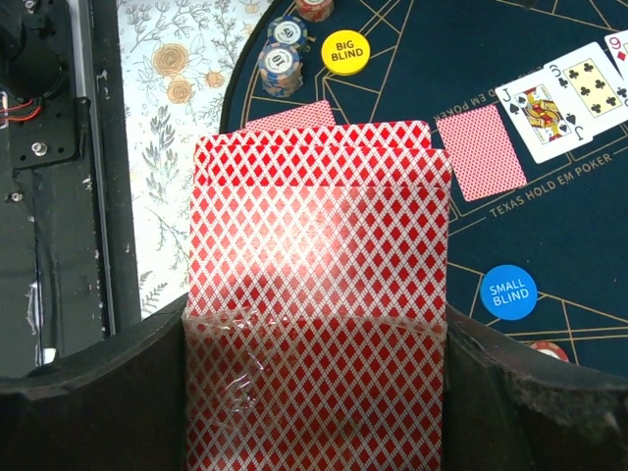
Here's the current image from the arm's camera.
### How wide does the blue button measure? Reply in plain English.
Something like 5 cm.

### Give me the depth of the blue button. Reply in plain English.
Depth: 39 cm.

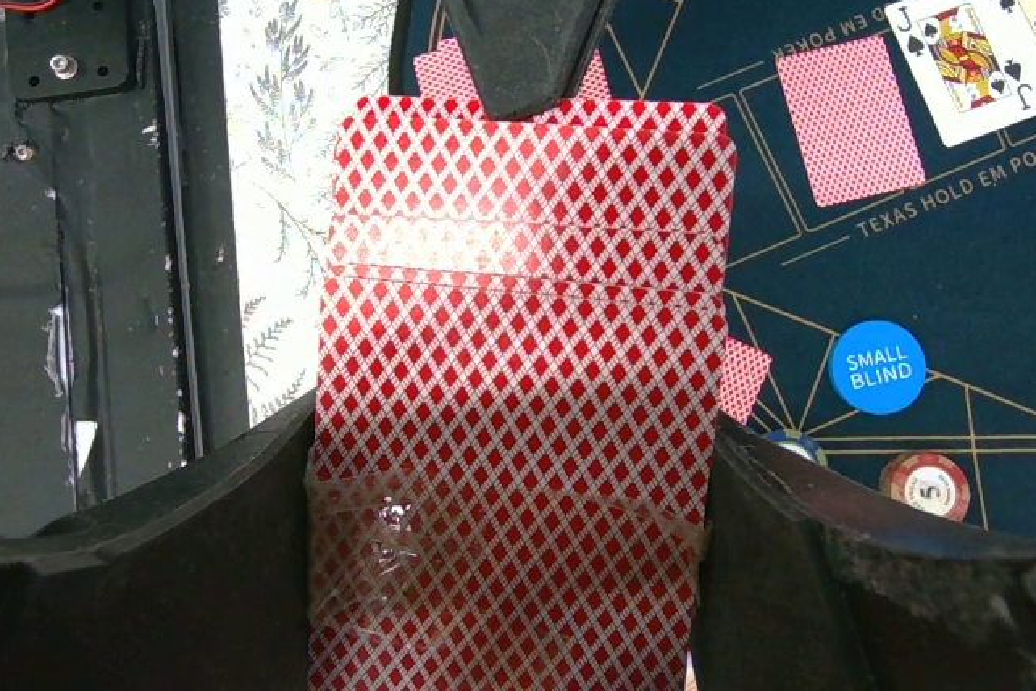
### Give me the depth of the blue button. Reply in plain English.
Depth: 37 cm.

